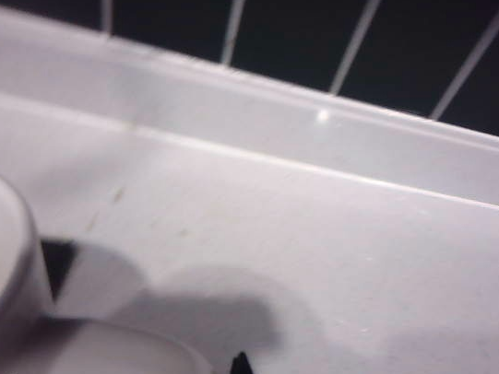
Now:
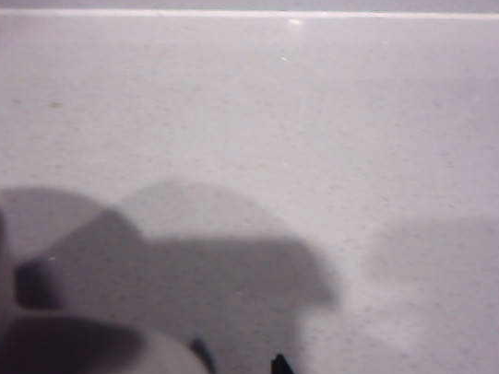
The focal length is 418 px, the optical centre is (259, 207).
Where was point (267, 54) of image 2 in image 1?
[347, 217]
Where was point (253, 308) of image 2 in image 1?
out of view
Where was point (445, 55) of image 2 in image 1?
[488, 247]
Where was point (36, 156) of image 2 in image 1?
[167, 280]
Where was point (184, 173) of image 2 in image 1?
[279, 320]
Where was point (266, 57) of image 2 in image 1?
[346, 220]
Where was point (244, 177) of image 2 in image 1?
[325, 334]
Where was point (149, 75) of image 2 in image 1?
[255, 219]
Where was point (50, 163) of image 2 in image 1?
[177, 289]
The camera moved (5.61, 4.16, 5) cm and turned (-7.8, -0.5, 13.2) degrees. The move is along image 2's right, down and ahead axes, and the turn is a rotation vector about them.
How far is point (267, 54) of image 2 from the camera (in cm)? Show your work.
In image 1: (347, 217)
Lens distortion: small
Without the rotation = (347, 217) rotated by (7.8, 0.5, -13.2) degrees = (345, 139)
Parallax in y = 139 − 54 = 85 px
Pixels from centre = 139 − 207 = -68 px
Depth = (focal length × move down − pixels from centre × move ahead) ÷ parallax = (418 × 4.16 − (-68) × 5) ÷ 85 = (1738.88 − (-340)) ÷ 85 = 2078.88 ÷ 85 = 24.5 cm
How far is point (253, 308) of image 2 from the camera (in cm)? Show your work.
In image 1: out of view, so can't triangulate
Depth ≈ 15.0 cm
